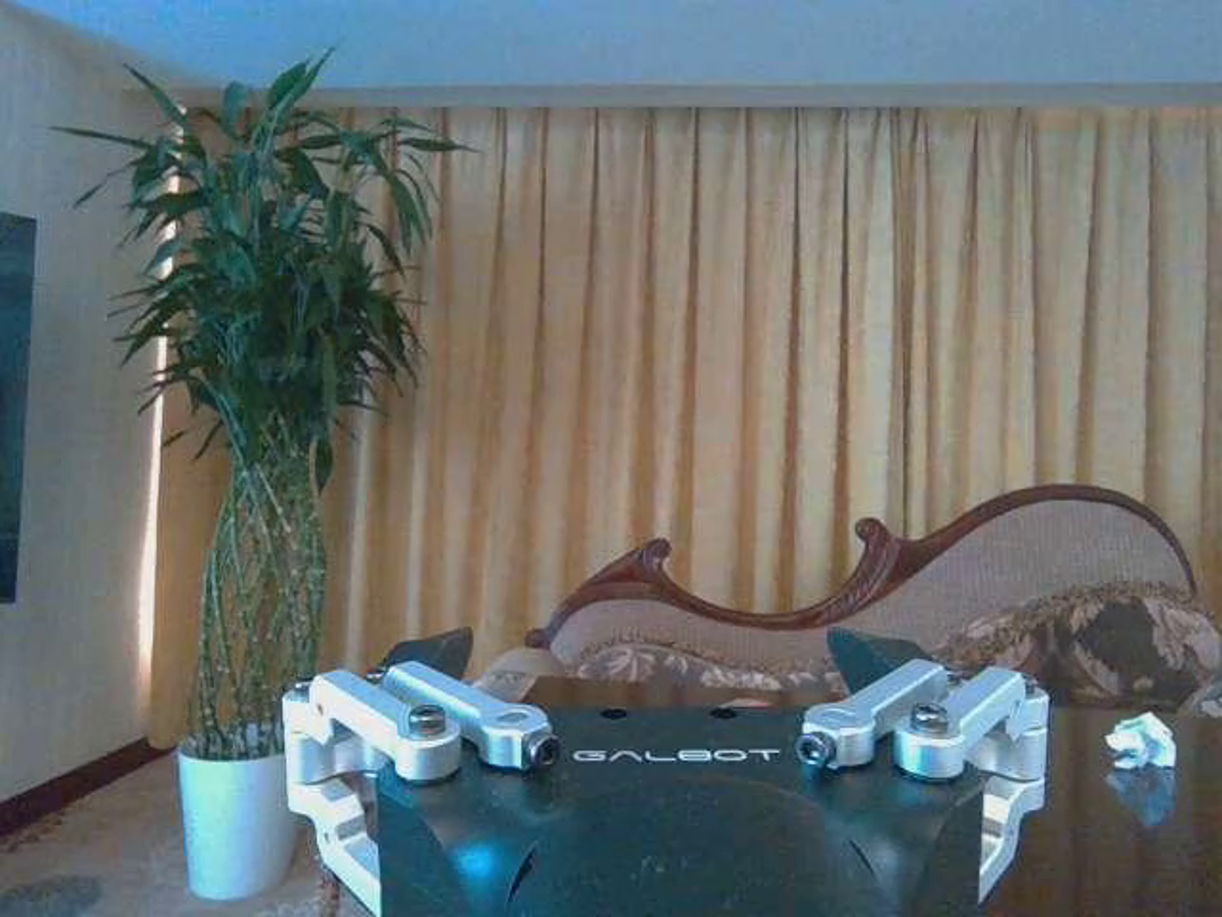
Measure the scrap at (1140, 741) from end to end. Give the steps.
True size ≈ 4.3 cm
Endpoints: (1139, 715), (1142, 767)
Size in the image = √((1142 − 1139)² + (767 − 715)²) = 52 px
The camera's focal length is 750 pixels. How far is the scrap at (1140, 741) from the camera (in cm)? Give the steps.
Depth = focal length × true size / size in the image = 750 × 4.3 / 52 = 62.0 cm
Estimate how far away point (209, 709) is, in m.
1.892
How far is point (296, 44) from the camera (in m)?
2.174
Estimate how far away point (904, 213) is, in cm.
250.1
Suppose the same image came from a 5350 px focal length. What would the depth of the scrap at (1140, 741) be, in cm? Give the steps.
Depth = focal length × true size / size in the image = 5350 × 4.3 / 52 = 442.4 cm
